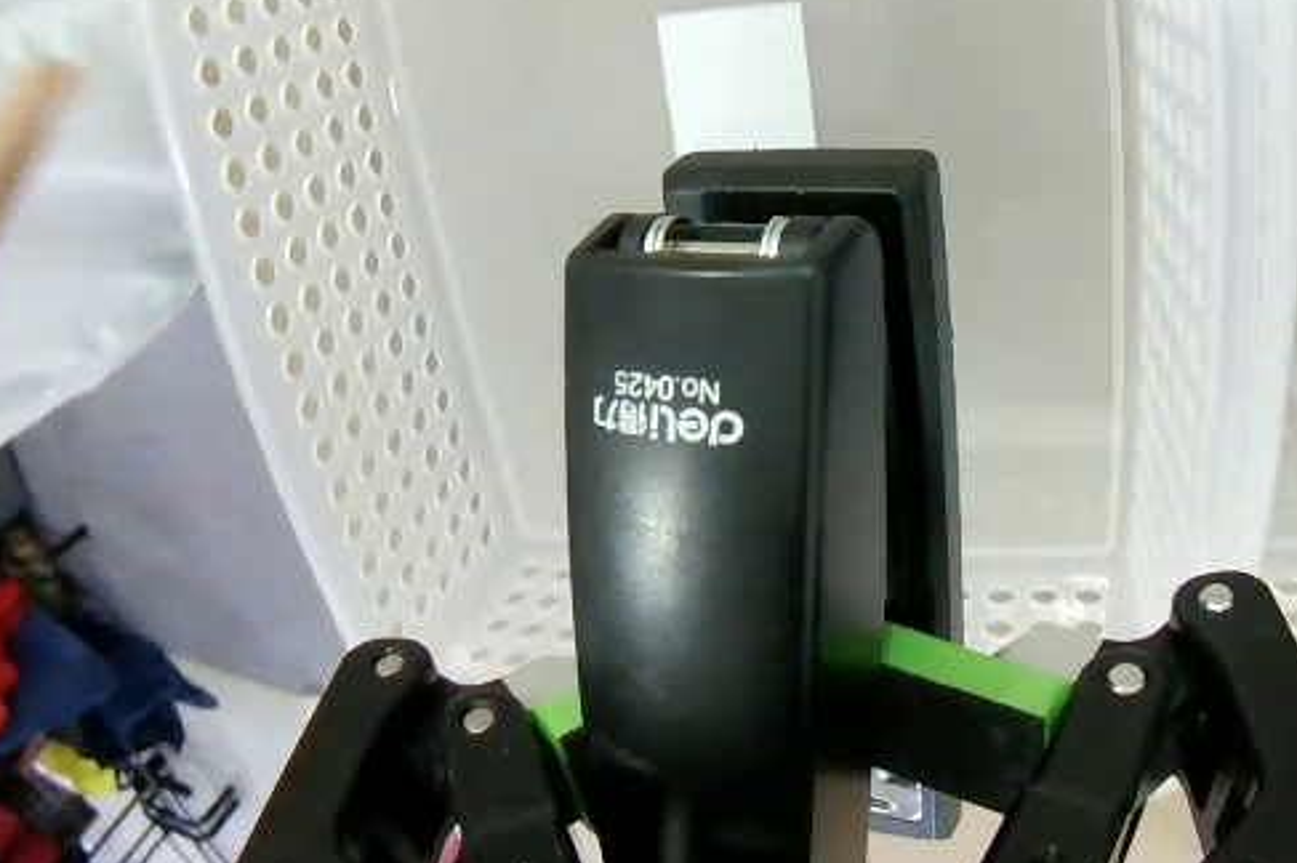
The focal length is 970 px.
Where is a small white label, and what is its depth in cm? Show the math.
Location: (733, 83)
Opposite edges: (664, 88), (807, 73)
Apparent size = √((807 - 664)² + (88 - 73)²) = 144 px
True size ≈ 3.5 cm
Depth = focal length · true size / apparent size = 970 · 3.5 / 144 = 23.6 cm
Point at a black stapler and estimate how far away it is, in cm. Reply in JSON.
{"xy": [707, 574], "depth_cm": 9.1}
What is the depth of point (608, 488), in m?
0.093
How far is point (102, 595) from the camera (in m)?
2.257
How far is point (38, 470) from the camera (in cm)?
210.8
